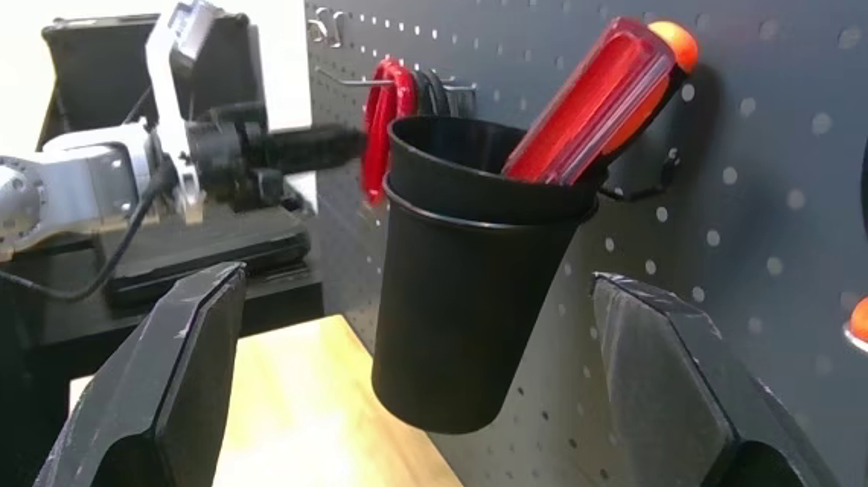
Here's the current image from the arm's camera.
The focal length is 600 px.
- Camera distance of the red-handled screwdriver?
- 179 mm
- Does the red-handled screwdriver measure less than 70 mm from side to side? Answer yes or no.
- Yes
- Determine the length of the red-handled screwdriver.
- 68 mm
